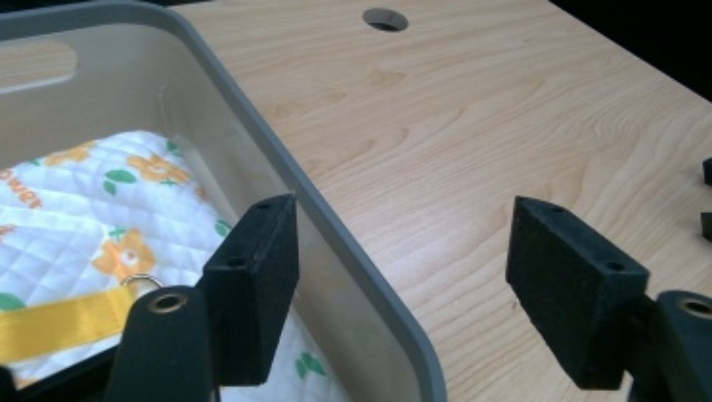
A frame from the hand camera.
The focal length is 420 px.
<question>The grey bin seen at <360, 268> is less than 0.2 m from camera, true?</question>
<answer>Yes</answer>
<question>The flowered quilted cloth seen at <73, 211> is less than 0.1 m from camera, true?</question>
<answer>No</answer>
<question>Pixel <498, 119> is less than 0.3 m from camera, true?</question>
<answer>No</answer>
